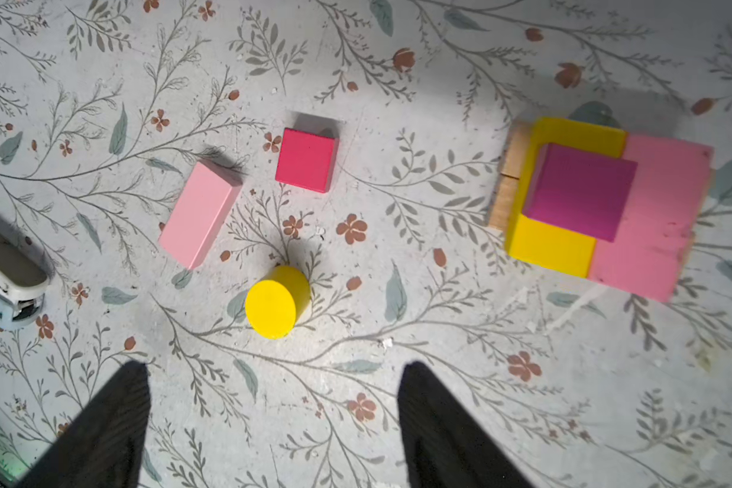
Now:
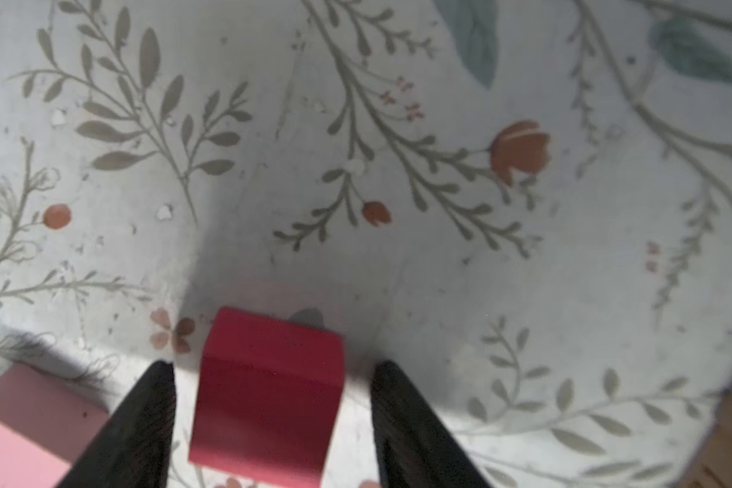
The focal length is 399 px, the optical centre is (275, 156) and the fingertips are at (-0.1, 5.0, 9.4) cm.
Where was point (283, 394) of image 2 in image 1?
[311, 156]
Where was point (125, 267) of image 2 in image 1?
[256, 114]
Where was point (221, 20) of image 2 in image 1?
[299, 19]
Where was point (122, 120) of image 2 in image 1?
[262, 56]
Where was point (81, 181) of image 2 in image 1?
[244, 80]
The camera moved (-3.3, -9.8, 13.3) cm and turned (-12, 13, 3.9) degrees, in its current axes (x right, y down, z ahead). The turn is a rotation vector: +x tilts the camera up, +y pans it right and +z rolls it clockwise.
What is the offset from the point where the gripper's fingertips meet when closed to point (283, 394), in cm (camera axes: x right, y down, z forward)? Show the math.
Same point in image 1: (311, 156)
Lens distortion: small
Corrected for the turn = (311, 156) rotated by (12, -13, -3.9) degrees = (217, 71)
Parallax in y = 71 − 394 = -323 px
Pixels from centre = 71 − 156 = -85 px
Depth = (focal length × move down − pixels from centre × move ahead) / parallax = (399 × (-9.8) − (-85) × 13.3) / (-323) = (-3910.2 − (-1130.5)) / (-323) = -2779.7 / (-323) = 8.6 cm
Right of the camera ≈ 0.2 cm
Down from the camera ≈ 4.8 cm
From the fingertips = (right, down, depth) − fingertips = (0.2, 4.8, 8.6) − (-0.1, 5.0, 9.4) = (0.3, -0.2, -0.8) cm
Would closing now pinch that exact spot? yes
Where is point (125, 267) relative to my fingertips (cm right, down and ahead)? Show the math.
Same point in image 1: (256, 114)
Lens distortion: small
Corrected for the turn = (256, 114) rotated by (12, -13, -3.9) degrees = (153, 27)
Parallax in y = 27 − 267 = -240 px
Pixels from centre = 27 − 156 = -129 px
Depth = (focal length × move down − pixels from centre × move ahead) / parallax = (399 × (-9.8) − (-129) × 13.3) / (-240) = (-3910.2 − (-1715.7)) / (-240) = -2194.5 / (-240) = 9.1 cm
Right of the camera = (x − centre x) × depth / focal length = (125 − 275) × 9.1 / 399 = -3.4 cm
Down from the camera = (y − centre y) × depth / focal length = (267 − 156) × 9.1 / 399 = 2.5 cm
From the fingertips = (right, down, depth) − fingertips = (-3.4, 2.5, 9.1) − (-0.1, 5.0, 9.4) = (-3.3, -2.5, -0.3) cm
Would closing now pinch that exact spot? no
